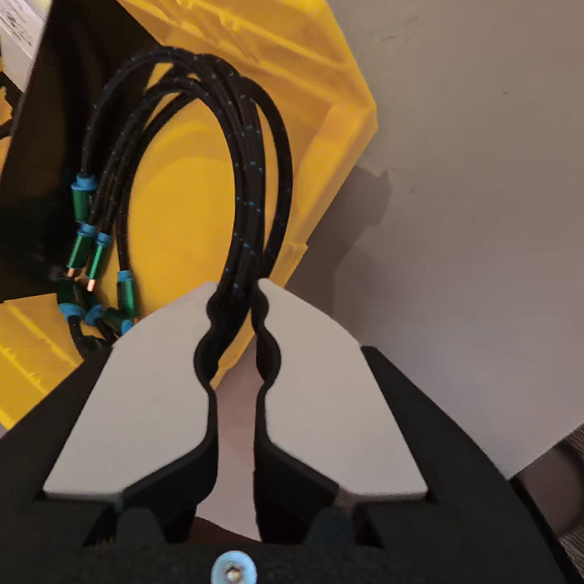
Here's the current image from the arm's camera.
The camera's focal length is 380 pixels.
Give me the depth of the spot at pixel <294, 157>. Measure in meters.
Answer: 0.207 m
How far apart are the spot at pixel <447, 101> and the spot at pixel <11, 269> in real space, point to point in meters?
Answer: 0.264 m
camera to the spot at pixel <345, 116> distance pls
Measure in meters.
Answer: 0.163 m
The spot at pixel <447, 101> or the spot at pixel <274, 409>, which one's closer?
Answer: the spot at pixel <274, 409>
What's the z-distance of the spot at pixel <569, 26> from the camera in meters?
Answer: 0.185 m
